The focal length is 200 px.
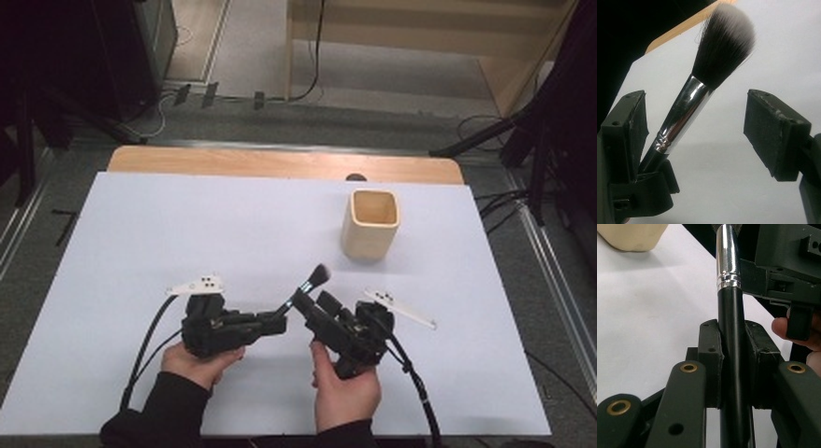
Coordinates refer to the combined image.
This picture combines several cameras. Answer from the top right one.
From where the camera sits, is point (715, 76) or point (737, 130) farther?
point (737, 130)

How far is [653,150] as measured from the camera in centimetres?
11.4

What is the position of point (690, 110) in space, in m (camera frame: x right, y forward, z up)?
(-0.010, 0.107, 0.001)

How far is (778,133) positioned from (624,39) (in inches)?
55.23

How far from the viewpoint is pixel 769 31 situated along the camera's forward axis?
11.56 inches

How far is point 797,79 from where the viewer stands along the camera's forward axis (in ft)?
0.746

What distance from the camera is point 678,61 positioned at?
408mm

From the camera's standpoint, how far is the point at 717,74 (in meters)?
0.100

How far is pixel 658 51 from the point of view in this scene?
1.617 ft

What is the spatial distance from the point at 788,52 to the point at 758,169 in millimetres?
144

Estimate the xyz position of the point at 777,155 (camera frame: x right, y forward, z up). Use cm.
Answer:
(2.7, 8.5, -1.7)

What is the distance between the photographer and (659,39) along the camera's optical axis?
59.7 centimetres

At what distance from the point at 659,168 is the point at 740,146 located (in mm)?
122

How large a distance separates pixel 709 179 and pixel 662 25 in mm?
1354

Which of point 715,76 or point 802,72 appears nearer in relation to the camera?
point 715,76

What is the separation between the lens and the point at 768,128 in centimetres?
9.1
